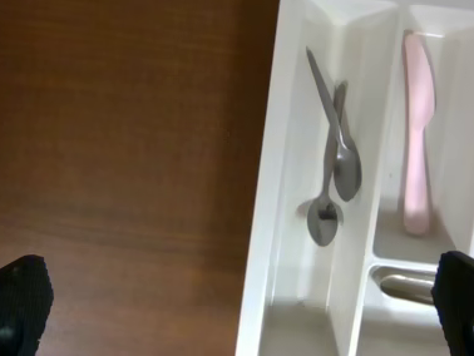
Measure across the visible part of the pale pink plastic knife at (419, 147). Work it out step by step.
Physical size ≈ 17.3 cm
Opposite edges: (419, 36), (419, 235)
Size in pixels = 235 - 36 = 199 px
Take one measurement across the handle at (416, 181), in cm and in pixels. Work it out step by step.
Physical size ≈ 9.3 cm
Opposite edges: (416, 129), (416, 235)
Size in pixels = 235 - 129 = 106 px
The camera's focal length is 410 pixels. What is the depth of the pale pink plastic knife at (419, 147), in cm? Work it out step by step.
Depth = focal length * physical size / size in pixels = 410 * 17.3 / 199 = 35.6 cm
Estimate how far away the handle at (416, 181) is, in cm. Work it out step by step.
Depth = focal length * physical size / size in pixels = 410 * 9.3 / 106 = 36.0 cm
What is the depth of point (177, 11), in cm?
35.7
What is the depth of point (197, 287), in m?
0.373
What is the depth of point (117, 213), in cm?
37.0
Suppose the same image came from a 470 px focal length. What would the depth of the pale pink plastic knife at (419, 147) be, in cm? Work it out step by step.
Depth = focal length * physical size / size in pixels = 470 * 17.3 / 199 = 40.9 cm
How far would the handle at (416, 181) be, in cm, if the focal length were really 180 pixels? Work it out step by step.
Depth = focal length * physical size / size in pixels = 180 * 9.3 / 106 = 15.8 cm
